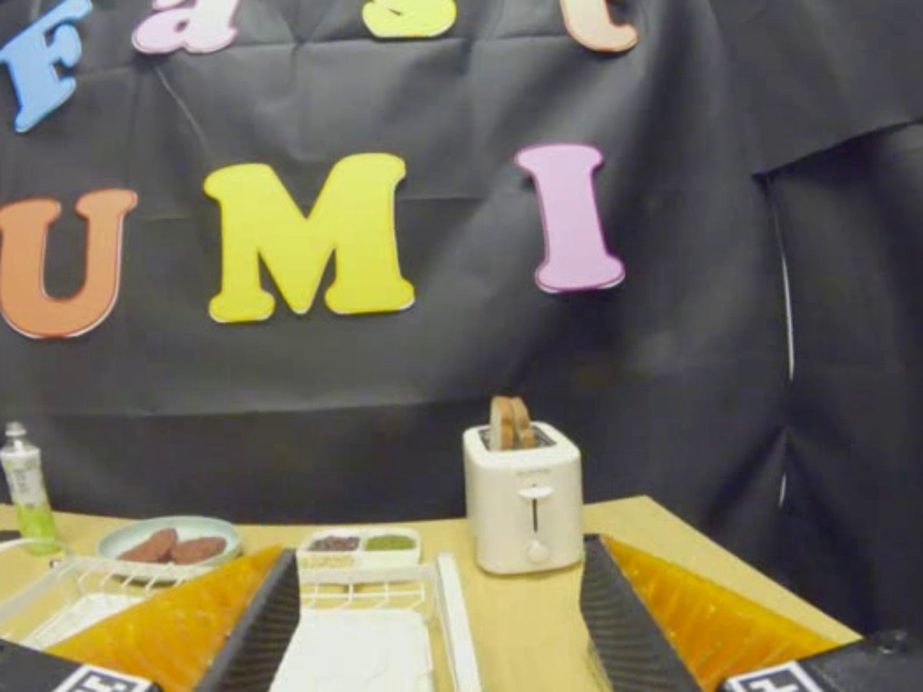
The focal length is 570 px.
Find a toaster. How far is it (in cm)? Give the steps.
Pixel: (525, 481)
Edge pixels: (465, 501), (580, 495)
Size in pixels = sqrt((580 - 465)^2 + (501 - 495)^2) = 115 px
Real size: about 12.7 cm
Depth = focal length * real size / size in pixels = 570 * 12.7 / 115 = 62.9 cm
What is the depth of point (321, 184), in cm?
91.5
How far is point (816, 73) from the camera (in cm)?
73.5
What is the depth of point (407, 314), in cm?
92.1
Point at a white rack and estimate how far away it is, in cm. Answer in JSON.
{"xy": [87, 587], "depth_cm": 46.6}
